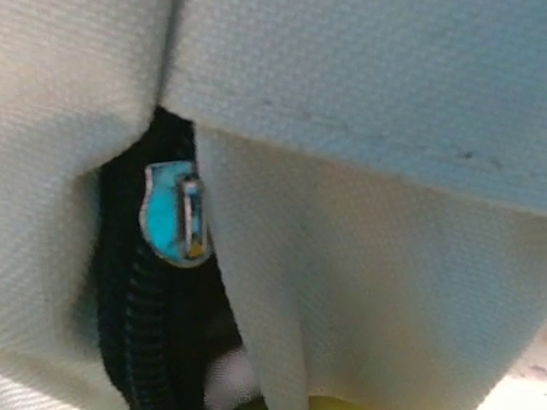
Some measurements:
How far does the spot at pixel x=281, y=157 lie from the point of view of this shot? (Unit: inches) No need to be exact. Around 3 inches.
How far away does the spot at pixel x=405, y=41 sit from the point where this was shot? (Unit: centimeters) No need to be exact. Looks like 6 centimeters.
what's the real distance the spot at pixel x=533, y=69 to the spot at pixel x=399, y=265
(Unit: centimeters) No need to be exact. Best guess: 3 centimeters.
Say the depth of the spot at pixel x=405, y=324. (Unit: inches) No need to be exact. The depth is 3 inches.
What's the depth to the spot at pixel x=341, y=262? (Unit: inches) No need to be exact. 3 inches or so.
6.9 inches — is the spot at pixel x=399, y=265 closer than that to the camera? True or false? True.
